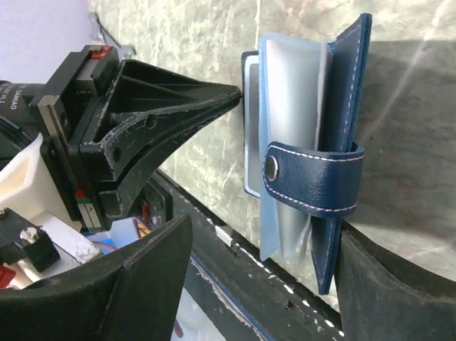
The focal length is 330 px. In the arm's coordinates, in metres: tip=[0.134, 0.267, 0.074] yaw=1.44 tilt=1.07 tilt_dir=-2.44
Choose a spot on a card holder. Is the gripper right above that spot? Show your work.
Card holder: pixel (309, 77)
Spot straight below the gripper: (352, 199)
Error right in the picture: about 0.025 m (measured parallel to the ground, though from here the point appears left of the landing spot)
Error up in the picture: about 0.062 m
Picture right, in the arm's axes = (cos(yaw), sin(yaw)) = (cos(1.44), sin(1.44)) = (0.130, 0.991)
Picture up, in the arm's axes = (-sin(yaw), cos(yaw)) = (-0.991, 0.130)
Move = error right * picture right + error up * picture up = 0.025 * (0.130, 0.991) + 0.062 * (-0.991, 0.130) = (-0.058, 0.033) m
Goal = tip + move = (0.134, 0.267) + (-0.058, 0.033) = (0.076, 0.300) m
Distance to move = sqrt((-0.058)^2 + 0.033^2) = 0.067 m
Lined up (within 0.02 m)? 0.067 >= 0.02, so no
